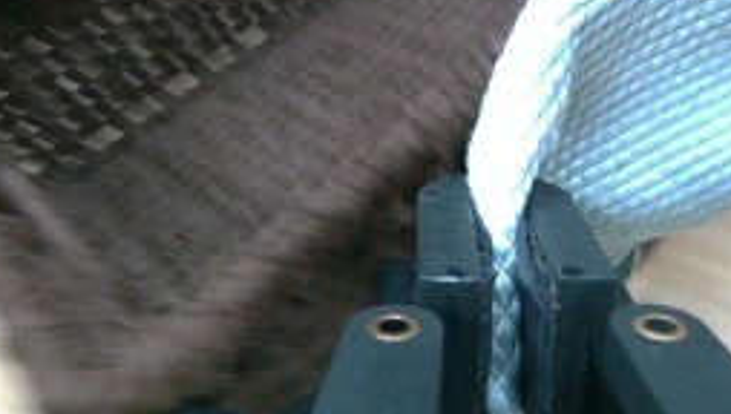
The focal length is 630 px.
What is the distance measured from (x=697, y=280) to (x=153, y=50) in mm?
281

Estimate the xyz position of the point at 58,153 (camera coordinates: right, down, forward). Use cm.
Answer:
(-15.4, -2.7, 33.3)

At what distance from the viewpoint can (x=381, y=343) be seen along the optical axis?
2.60 inches

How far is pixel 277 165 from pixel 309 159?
0.015m

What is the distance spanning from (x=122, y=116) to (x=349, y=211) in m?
0.263

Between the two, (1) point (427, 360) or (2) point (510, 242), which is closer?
(1) point (427, 360)

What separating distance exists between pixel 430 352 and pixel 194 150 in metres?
0.276

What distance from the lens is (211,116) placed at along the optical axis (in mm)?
335

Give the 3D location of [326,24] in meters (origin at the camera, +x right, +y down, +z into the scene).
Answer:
(-0.022, -0.105, 0.362)

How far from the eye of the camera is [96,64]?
325 millimetres

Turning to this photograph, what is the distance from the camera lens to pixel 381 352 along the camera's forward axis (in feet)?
0.212

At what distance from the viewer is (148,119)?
0.351 meters

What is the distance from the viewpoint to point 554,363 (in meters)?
0.073

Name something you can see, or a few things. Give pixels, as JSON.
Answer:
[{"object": "pale cloth", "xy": [660, 70]}]

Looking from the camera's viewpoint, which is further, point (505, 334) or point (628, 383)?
point (505, 334)

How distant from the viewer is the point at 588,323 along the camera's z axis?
0.071m

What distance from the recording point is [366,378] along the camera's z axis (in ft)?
0.201

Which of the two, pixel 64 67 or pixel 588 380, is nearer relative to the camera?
pixel 588 380
